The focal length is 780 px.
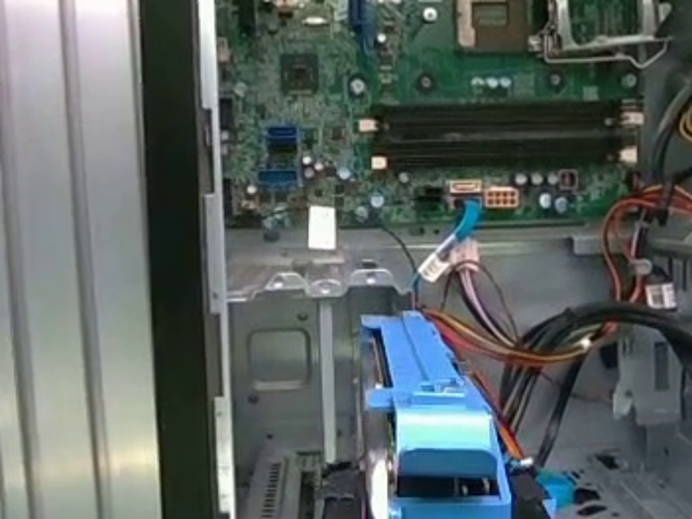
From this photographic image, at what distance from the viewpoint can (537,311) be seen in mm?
459

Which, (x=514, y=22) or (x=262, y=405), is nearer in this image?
(x=514, y=22)

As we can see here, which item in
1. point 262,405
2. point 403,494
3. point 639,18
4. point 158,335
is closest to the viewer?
point 403,494

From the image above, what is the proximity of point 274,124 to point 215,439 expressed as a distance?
0.198 meters

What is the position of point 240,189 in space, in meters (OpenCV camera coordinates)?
(-0.058, -0.039, 0.435)

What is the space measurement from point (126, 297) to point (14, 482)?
12.6cm

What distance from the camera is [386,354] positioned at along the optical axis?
0.210 m

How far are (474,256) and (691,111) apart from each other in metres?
0.144

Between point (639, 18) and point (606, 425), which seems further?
point (606, 425)

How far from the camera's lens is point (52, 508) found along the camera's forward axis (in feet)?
1.529

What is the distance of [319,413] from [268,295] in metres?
0.176

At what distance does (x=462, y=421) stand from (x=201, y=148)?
0.175m

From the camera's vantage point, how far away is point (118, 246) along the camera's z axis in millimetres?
454

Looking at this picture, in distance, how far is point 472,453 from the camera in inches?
5.35

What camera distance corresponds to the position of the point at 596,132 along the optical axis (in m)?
0.435

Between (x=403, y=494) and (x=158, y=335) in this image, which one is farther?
(x=158, y=335)

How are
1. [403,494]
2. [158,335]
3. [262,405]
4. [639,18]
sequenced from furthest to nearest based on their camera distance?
[262,405] > [639,18] > [158,335] > [403,494]

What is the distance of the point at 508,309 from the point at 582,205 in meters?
0.074

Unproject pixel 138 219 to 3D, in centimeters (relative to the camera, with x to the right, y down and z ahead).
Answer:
(-11.9, -2.4, 45.3)

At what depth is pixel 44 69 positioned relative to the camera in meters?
0.445

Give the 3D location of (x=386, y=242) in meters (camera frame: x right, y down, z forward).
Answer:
(0.023, -0.010, 0.442)

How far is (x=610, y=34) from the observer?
430mm

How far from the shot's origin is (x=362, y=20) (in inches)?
16.76
